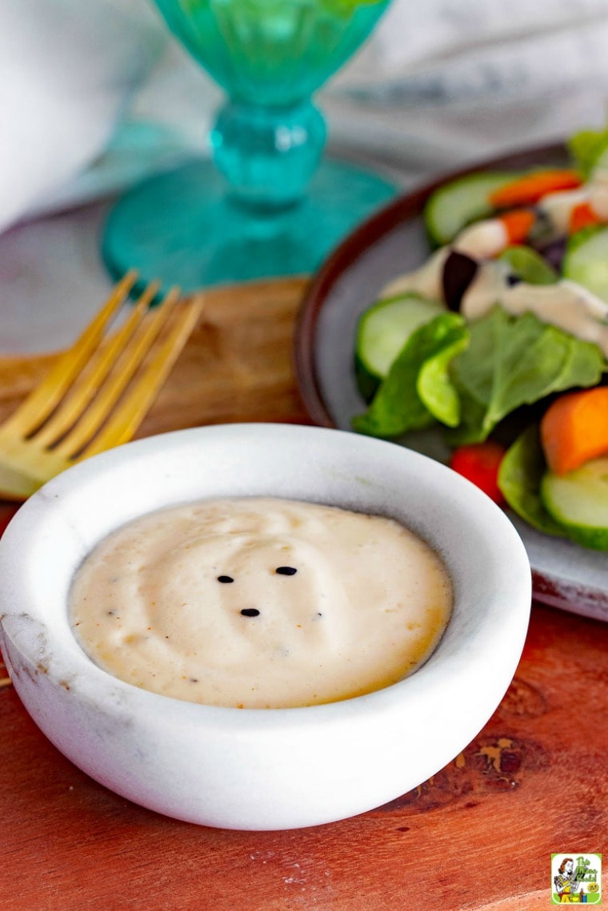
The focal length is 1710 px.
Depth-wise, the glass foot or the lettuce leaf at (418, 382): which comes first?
the lettuce leaf
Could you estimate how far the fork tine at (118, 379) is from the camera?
about 38.8 cm
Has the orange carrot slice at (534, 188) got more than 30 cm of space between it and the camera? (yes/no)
yes
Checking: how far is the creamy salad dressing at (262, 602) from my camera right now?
about 29.2 cm
